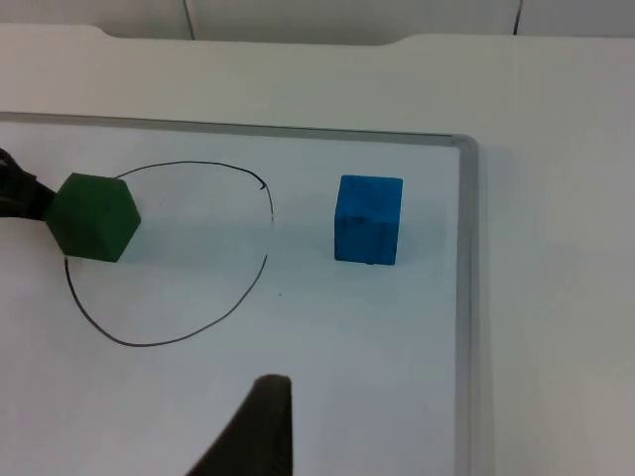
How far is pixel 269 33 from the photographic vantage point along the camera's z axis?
76.2 centimetres

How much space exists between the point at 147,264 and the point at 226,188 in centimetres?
10.3

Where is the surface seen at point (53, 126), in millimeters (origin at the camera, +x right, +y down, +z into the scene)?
(-272, -133, 630)

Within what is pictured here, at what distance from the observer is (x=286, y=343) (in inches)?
17.14

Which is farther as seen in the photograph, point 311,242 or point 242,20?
point 242,20

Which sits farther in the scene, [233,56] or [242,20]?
[242,20]

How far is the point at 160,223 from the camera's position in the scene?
1.724 ft

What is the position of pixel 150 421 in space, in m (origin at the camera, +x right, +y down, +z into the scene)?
(-0.110, 0.111, 0.403)

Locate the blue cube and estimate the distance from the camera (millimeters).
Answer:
(367, 219), 442 millimeters

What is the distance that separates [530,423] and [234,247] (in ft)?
0.850

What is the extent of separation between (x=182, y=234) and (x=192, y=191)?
0.053m

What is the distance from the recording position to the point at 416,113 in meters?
0.611

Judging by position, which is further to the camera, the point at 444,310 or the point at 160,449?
the point at 444,310

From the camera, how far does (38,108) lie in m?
0.661

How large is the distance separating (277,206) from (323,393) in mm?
186

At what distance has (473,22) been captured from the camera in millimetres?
709

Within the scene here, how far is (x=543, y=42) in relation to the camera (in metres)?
0.683

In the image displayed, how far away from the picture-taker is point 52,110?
0.657 metres
